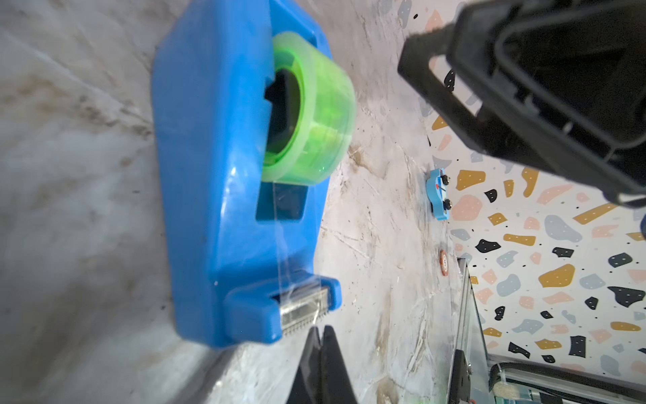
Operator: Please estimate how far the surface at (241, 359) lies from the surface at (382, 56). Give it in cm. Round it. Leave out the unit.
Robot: 32
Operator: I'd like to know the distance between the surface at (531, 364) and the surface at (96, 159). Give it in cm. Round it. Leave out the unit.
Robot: 82
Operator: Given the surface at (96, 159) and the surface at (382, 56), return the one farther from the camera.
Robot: surface at (382, 56)
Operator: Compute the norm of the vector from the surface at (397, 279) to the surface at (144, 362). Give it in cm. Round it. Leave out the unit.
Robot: 21
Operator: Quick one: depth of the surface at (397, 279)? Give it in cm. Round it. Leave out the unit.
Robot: 23
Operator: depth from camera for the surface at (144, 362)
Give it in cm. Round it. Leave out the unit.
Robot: 7
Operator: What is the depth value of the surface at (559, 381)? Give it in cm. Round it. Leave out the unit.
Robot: 49
